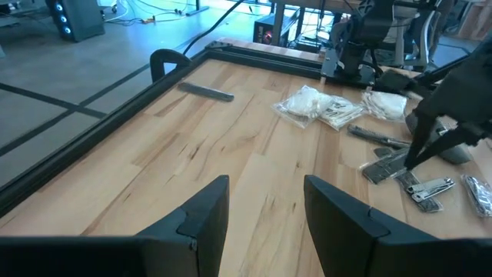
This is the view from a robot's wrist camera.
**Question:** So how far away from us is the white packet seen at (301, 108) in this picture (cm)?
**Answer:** 46.9 centimeters

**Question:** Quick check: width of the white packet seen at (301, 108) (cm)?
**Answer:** 8.1 centimeters

